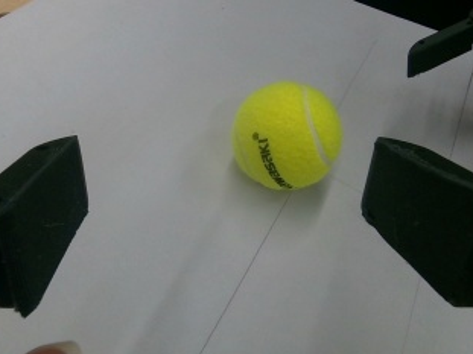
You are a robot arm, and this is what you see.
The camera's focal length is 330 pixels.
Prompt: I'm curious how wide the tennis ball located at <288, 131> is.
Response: Probably around 61 mm.

